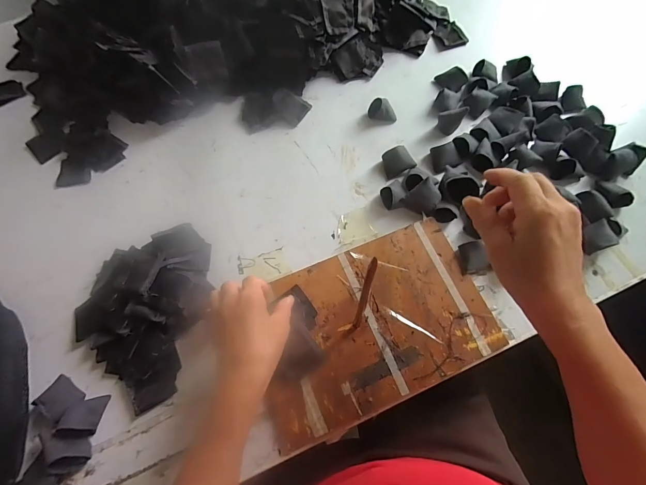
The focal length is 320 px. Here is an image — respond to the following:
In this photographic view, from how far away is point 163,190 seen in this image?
0.47 meters

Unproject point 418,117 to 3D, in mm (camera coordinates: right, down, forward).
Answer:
(150, -196, 503)

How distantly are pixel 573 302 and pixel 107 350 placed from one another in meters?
0.46

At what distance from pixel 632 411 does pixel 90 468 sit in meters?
0.49

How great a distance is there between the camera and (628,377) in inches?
9.29

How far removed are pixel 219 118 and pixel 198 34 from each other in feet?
0.39

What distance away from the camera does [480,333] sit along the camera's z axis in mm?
372

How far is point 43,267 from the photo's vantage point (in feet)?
1.38

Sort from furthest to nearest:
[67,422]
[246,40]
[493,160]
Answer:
[246,40], [493,160], [67,422]

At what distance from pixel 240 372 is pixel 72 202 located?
0.38 m

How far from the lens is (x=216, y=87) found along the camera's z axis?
0.50m

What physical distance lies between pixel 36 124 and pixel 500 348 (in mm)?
743

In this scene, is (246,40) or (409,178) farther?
(246,40)

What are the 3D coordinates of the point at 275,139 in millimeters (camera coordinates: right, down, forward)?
(-73, -157, 490)

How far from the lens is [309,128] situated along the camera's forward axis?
497 mm

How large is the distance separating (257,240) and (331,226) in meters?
0.10

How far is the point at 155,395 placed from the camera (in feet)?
1.19

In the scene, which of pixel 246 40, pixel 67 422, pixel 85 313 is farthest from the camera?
pixel 246 40

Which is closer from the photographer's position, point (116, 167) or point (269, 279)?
point (269, 279)

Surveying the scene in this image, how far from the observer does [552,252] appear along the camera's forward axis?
0.23 metres

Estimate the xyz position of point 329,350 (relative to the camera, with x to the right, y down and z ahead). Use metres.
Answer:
(0.007, 0.124, 0.369)

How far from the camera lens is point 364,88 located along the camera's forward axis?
0.52m
